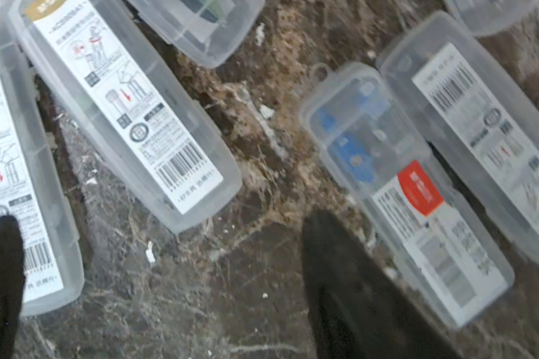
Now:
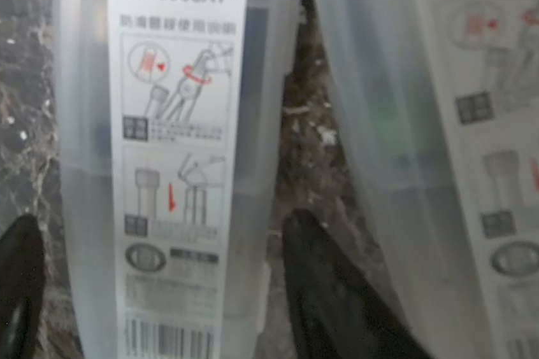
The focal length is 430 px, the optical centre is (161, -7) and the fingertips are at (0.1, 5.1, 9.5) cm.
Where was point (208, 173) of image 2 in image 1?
[10, 153]
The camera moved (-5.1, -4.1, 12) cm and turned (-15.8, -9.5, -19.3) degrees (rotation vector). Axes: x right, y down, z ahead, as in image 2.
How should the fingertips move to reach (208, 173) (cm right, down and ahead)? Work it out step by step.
Match in image 1: (10, 153)
Lens distortion: small
With the camera's turn undone = (10, 153) rotated by (15.8, 9.5, 19.3) degrees = (69, -16)
Shift in y = -16 - 173 = -189 px
Pixels from centre = -16 - (-7) = -9 px
Depth = (focal length · move down - pixels from centre · move ahead) / shift = (430 · (-4.1) - (-9) · 12) / (-189) = (-1763 - (-108)) / (-189) = -1655 / (-189) = 8.8 cm
Right of the camera ≈ 1.0 cm
Down from the camera ≈ 3.4 cm
Offset = (right, down, depth) - fingertips = (1.0, 3.4, 8.8) - (0.1, 5.1, 9.5) = (0.9, -1.7, -0.7) cm
If I closed now, would that point be between the fingertips? no
